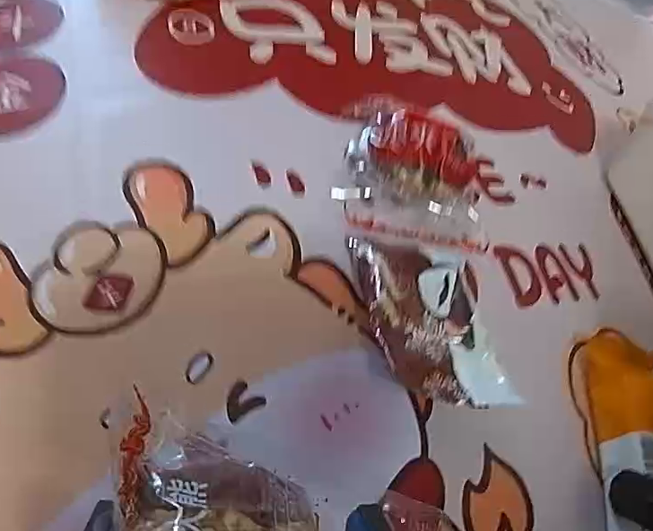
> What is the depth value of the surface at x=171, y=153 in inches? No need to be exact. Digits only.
9
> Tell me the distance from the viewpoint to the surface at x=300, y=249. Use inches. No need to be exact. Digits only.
9
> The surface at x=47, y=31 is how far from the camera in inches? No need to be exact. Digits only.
10
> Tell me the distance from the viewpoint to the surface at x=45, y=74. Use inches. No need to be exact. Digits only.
9
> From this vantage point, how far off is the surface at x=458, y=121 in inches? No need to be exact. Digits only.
12
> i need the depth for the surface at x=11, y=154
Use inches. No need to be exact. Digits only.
8
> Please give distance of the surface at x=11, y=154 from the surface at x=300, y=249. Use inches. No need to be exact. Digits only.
5
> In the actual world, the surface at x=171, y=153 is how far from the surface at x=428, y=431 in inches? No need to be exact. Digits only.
6
